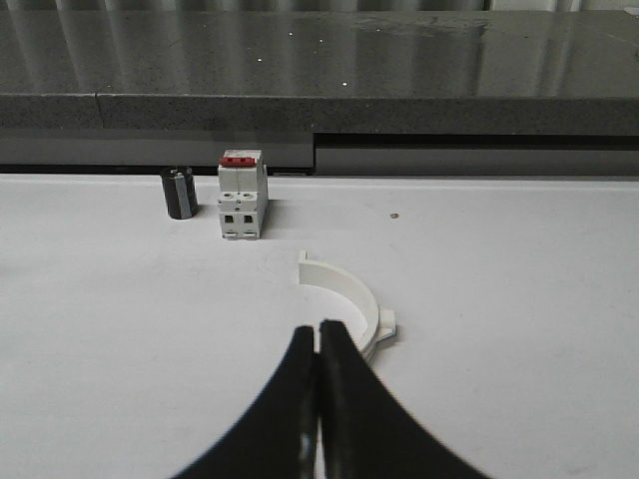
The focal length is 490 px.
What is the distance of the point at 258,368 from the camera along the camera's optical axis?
0.327 meters

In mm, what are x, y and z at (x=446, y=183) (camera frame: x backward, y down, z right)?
(-555, -51, 147)

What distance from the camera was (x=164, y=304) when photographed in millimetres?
382

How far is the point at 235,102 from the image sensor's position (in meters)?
0.516

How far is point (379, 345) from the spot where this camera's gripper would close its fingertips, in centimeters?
23.5

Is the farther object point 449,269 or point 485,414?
point 449,269

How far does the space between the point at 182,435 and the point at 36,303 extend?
18.3 cm

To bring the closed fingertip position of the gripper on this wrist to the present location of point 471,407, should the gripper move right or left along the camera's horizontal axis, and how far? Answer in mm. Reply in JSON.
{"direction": "right", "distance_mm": 91}

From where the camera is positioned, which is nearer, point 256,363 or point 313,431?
point 313,431

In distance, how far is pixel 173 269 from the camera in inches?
16.59

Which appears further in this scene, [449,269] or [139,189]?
[139,189]

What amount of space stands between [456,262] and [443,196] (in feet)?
0.398

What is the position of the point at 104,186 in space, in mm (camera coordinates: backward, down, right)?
(-555, -47, -238)

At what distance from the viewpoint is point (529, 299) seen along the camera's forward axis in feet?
1.258

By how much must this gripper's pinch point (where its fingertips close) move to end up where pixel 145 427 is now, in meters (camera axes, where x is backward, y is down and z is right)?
(-0.173, 0.085, -0.103)

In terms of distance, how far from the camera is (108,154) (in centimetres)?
57.4

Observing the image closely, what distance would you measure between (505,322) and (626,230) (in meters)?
0.200

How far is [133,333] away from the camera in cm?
35.6

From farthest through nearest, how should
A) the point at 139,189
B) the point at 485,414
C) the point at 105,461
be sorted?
1. the point at 139,189
2. the point at 485,414
3. the point at 105,461

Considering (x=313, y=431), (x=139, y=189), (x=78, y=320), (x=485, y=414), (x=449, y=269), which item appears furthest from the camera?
(x=139, y=189)

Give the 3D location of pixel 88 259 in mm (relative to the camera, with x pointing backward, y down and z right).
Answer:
(-435, 28, -200)

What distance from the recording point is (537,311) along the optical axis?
0.371 m

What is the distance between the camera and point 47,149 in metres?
0.577

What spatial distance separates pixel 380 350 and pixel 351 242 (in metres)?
0.135

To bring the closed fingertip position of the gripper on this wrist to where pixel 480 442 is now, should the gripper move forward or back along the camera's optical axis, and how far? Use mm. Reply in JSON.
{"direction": "forward", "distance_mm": 162}

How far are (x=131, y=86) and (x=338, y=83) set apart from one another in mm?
229

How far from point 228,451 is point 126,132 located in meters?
0.547
